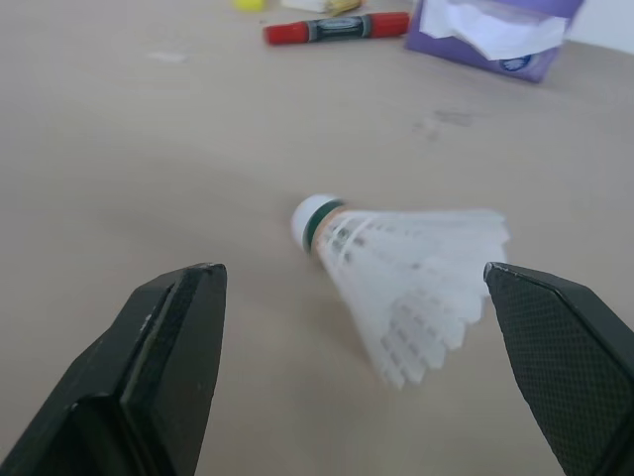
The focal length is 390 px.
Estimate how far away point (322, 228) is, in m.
0.158
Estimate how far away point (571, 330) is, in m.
0.068
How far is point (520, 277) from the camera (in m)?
0.086
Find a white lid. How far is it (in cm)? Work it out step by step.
Position in the image: (307, 208)
Edges: (294, 237), (324, 194)
Size in pixels = √((324 − 294)² + (237 − 194)²) = 52 px
True size ≈ 2.3 cm
Depth = focal length × true size / size in pixels = 390 × 2.3 / 52 = 17.2 cm
